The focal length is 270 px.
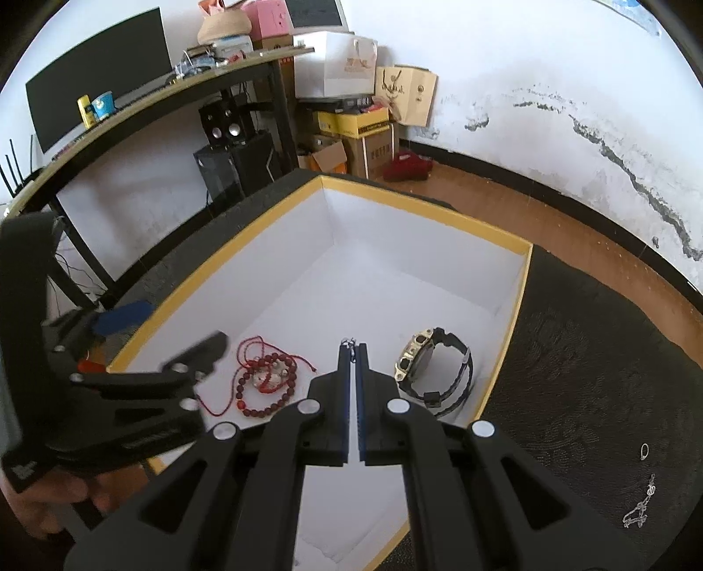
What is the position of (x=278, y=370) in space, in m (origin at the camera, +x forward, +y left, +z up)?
(0.259, 0.076, -0.084)

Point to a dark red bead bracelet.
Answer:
(266, 387)

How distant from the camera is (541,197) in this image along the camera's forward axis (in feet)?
3.789

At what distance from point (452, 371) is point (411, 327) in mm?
65

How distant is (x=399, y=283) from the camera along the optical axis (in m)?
0.319

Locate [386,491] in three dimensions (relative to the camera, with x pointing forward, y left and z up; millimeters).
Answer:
(178, -28, -172)

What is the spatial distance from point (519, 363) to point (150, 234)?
1.467 meters

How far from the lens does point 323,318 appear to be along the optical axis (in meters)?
0.298

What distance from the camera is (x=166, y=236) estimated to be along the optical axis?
1.108m

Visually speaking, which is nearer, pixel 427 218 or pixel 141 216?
pixel 427 218

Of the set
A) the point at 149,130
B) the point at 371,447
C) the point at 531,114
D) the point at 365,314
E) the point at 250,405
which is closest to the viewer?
the point at 371,447

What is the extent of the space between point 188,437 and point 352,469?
0.516ft

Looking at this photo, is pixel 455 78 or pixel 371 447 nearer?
pixel 371 447

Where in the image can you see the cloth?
(593, 395)

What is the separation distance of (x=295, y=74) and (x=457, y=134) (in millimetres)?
933

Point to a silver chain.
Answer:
[639,510]

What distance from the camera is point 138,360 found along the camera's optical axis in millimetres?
181

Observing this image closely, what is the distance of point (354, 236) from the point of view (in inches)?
13.29

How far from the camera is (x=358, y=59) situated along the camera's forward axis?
950 millimetres

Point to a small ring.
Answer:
(645, 451)

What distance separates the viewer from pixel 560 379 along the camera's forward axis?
21.6 cm
